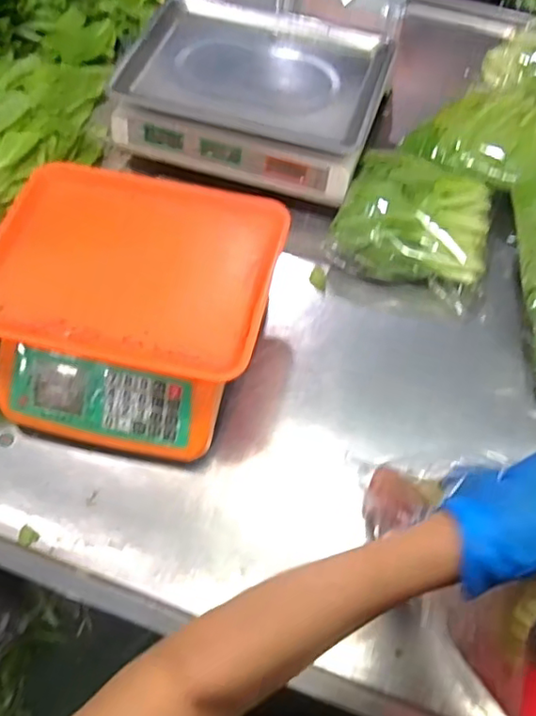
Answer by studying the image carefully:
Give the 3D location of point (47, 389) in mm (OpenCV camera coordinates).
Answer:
(-228, 33, 633)

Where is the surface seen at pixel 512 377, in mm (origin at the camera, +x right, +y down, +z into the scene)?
(291, 23, 685)

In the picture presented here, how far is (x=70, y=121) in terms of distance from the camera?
34.97 inches

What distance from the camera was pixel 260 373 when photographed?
702 millimetres

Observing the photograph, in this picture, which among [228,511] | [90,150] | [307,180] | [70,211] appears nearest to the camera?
[228,511]

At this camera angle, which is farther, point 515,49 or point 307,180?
point 515,49

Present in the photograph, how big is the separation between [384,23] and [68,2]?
0.536m

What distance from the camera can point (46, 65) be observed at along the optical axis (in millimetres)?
912

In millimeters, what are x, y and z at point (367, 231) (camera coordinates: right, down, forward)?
(120, -151, 707)

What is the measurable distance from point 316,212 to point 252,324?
29.7 centimetres

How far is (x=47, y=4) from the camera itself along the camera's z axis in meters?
0.999

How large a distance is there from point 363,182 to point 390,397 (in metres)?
0.288

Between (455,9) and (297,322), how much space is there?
2.301ft

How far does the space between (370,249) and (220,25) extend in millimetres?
410

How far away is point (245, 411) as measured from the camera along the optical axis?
0.680 metres

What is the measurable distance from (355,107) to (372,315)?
267 millimetres

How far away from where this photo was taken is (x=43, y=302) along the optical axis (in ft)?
2.017

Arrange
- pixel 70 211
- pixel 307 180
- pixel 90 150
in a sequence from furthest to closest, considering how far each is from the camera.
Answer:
pixel 90 150, pixel 307 180, pixel 70 211

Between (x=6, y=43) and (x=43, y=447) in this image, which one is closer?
(x=43, y=447)

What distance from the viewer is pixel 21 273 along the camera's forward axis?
630 millimetres

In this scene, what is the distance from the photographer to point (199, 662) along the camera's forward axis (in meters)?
0.327

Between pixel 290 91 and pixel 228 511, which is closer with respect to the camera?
pixel 228 511

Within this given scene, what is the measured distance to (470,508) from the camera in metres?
0.333
